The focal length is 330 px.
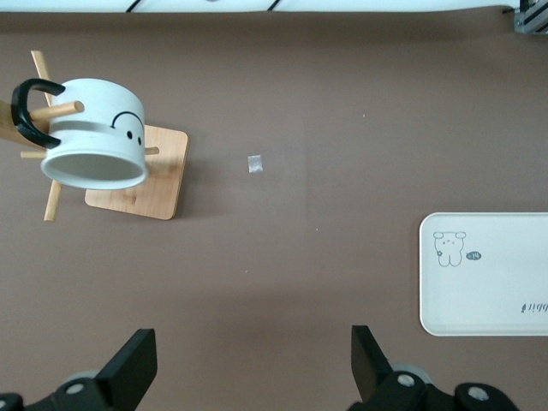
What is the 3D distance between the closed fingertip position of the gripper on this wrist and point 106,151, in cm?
23.1

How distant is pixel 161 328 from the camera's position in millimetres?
593

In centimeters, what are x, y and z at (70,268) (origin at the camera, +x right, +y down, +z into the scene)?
(-37.2, 10.7, 59.5)

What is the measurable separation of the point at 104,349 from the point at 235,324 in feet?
0.79

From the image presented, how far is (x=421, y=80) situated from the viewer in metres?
0.61

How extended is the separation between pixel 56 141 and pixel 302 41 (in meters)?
0.47

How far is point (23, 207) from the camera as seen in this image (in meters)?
0.60

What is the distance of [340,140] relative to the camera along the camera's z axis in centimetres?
60.8

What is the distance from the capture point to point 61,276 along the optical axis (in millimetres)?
594

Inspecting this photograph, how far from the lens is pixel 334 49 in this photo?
2.011 ft

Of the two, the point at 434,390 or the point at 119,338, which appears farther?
the point at 119,338

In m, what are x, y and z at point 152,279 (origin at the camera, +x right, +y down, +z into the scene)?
(-0.223, 0.127, 0.595)

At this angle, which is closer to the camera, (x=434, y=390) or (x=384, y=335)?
(x=434, y=390)

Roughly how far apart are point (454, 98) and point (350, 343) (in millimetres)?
489

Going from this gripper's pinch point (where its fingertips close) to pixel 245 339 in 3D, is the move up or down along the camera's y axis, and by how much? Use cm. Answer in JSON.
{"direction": "down", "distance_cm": 17.1}

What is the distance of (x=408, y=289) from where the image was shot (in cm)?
59.9

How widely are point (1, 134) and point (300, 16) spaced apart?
0.52 meters

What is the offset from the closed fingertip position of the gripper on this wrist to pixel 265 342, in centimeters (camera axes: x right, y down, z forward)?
(-1.1, 17.8, 43.0)

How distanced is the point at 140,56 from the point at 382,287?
2.005 ft

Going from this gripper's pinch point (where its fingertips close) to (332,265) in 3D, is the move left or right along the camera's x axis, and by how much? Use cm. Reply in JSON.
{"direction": "right", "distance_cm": 11.1}

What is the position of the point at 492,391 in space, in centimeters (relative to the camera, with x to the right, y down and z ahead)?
(6.2, 5.2, 9.4)

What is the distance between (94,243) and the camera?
596mm

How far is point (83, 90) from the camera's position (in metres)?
0.30

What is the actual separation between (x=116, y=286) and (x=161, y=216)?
5.94 inches

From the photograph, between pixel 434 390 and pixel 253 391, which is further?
pixel 253 391
